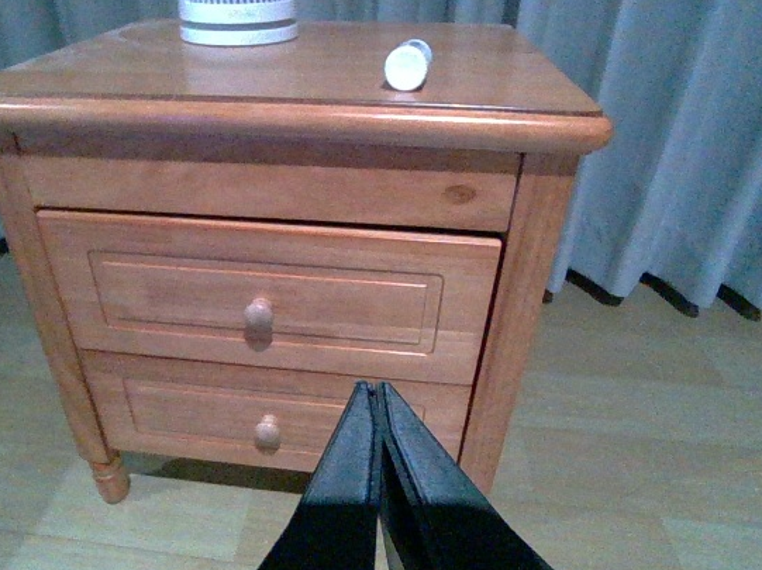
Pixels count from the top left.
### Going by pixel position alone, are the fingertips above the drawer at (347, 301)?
no

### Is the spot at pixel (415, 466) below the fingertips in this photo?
yes

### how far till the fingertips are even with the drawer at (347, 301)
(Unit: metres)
0.320

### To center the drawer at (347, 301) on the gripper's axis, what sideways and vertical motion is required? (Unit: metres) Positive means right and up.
0.010, -0.183

